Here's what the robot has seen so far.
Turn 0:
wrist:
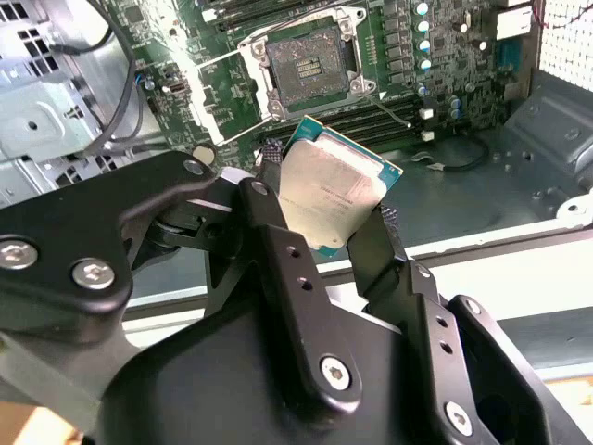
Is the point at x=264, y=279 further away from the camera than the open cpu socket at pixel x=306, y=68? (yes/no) No
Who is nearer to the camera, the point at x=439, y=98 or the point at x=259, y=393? The point at x=259, y=393, by the look of it.
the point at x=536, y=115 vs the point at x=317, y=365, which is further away The point at x=536, y=115, by depth.
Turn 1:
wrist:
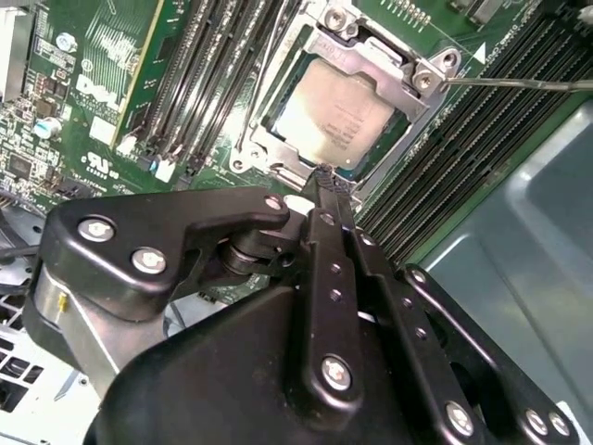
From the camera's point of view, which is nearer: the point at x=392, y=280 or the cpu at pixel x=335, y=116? the point at x=392, y=280
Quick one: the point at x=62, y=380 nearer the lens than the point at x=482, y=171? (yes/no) No
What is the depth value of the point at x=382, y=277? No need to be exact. Somewhere near 4 in.
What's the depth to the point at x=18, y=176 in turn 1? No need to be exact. Looks like 8 in.
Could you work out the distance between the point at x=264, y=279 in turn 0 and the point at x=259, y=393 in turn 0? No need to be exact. About 1 in.
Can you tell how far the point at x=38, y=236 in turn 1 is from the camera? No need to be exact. Roughly 9 in.
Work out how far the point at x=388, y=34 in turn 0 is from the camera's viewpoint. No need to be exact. Roughly 11 in.
